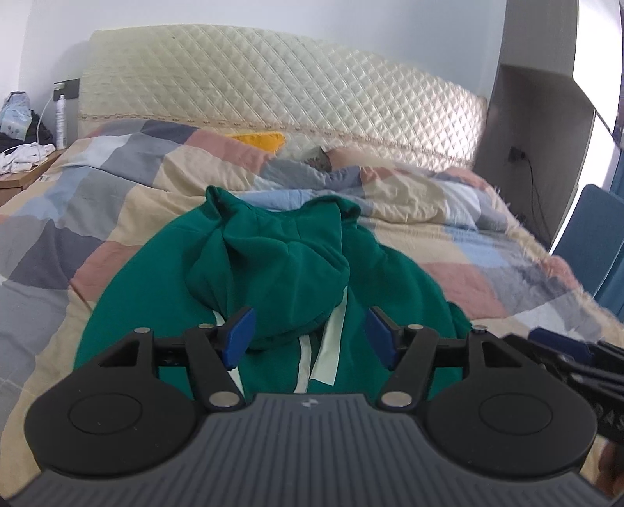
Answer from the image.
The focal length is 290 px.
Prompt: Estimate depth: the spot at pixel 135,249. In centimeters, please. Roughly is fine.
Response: 46 centimeters.

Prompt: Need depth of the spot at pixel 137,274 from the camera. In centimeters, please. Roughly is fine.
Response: 34 centimeters.

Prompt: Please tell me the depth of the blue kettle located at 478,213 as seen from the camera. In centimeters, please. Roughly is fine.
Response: Blue kettle not visible.

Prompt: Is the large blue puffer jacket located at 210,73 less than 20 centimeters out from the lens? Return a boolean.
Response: Not visible.

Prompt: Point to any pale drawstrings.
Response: 330,343

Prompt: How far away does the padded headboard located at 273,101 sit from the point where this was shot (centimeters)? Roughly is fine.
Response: 97 centimeters.

